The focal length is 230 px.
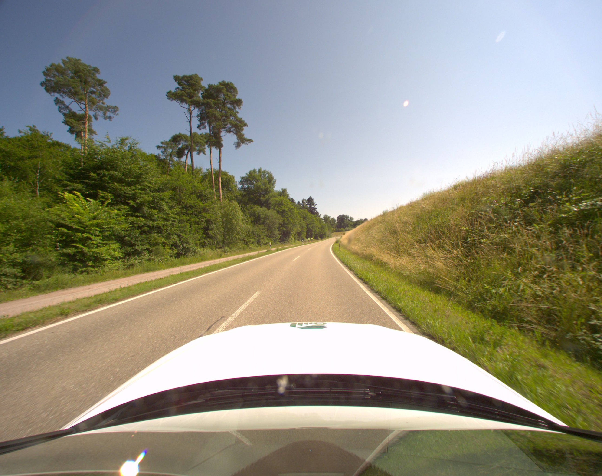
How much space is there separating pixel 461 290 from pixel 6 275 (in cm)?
1818

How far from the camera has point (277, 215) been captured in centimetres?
5063

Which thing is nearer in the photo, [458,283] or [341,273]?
[458,283]

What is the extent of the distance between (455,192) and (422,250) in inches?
246

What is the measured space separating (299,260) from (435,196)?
35.8 feet

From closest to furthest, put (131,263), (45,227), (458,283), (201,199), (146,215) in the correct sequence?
(458,283)
(45,227)
(131,263)
(146,215)
(201,199)

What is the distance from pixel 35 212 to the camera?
975cm

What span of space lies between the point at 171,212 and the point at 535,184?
23037 mm

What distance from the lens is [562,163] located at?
7250 mm

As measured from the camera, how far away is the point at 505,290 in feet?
15.0

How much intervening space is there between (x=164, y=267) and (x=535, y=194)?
67.2 ft

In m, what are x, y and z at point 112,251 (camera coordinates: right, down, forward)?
(-12.20, 0.94, 14.26)

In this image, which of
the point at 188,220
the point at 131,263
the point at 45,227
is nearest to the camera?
the point at 45,227

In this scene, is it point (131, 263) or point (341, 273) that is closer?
point (341, 273)

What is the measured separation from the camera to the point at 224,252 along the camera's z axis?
25725 mm

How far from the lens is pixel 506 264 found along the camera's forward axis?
17.7 ft

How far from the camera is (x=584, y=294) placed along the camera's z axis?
3.52 metres

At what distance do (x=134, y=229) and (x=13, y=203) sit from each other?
21.5 ft

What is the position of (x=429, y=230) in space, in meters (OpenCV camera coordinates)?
(6.71, -0.33, 12.18)

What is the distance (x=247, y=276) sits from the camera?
8963 millimetres

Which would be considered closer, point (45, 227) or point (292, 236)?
point (45, 227)

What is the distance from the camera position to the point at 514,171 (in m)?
9.96

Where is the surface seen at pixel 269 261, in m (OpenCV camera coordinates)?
(-2.32, 1.59, 14.46)
